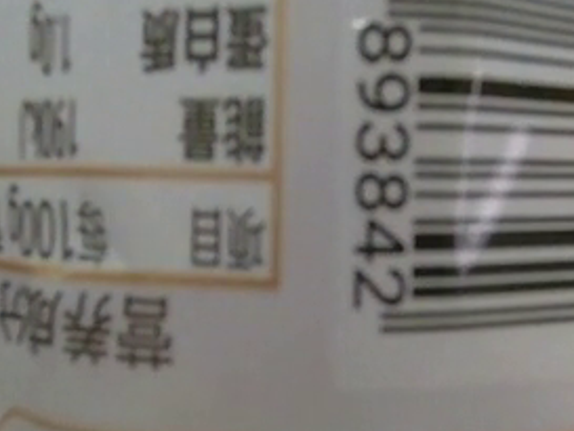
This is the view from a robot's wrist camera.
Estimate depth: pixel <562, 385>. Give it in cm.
5.5 cm

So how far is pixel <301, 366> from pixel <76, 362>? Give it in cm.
1.5 cm

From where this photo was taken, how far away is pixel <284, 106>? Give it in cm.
5.2 cm

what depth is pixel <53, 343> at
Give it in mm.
56 mm

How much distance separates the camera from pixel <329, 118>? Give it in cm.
5.2 cm

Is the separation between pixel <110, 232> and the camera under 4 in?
yes

